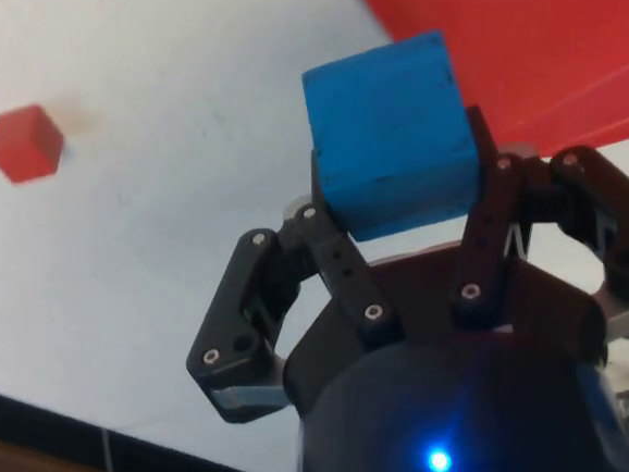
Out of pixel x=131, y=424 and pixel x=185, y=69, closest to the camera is pixel x=185, y=69.
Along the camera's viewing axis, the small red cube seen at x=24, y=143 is 36.4 cm out.
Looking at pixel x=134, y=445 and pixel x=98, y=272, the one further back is pixel x=134, y=445.
